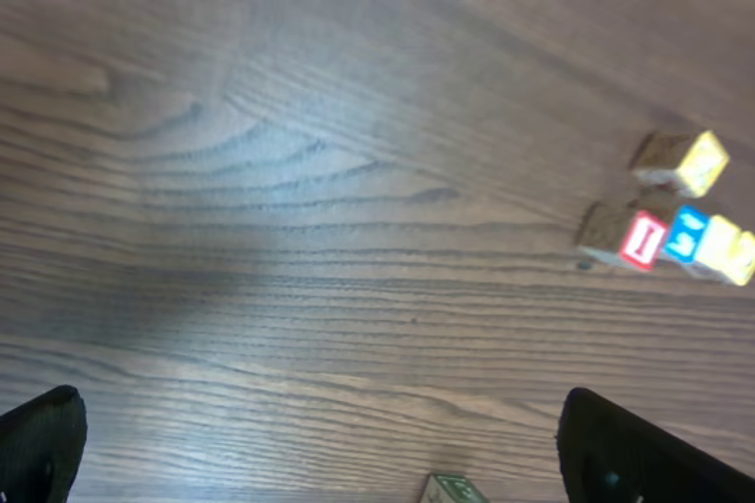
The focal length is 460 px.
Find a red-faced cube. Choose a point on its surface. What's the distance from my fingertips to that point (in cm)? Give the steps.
Where the fingertips would meet: pixel (311, 413), depth ≈ 9.5 cm
Red-faced cube: pixel (622, 238), depth ≈ 26.5 cm
Ahead = object depth − fingertip depth = 26.5 − 9.5 = 17.0 cm
Right of the fingertips ≈ 18.2 cm
Down from the fingertips ≈ -4.2 cm
Straight-line distance = √(ahead² + right² + down²) = √(17.0² + 18.2² + (-4.2)²) = 25.3 cm
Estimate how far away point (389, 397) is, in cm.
27.1
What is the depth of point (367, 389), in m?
0.264
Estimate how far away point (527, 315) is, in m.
0.292
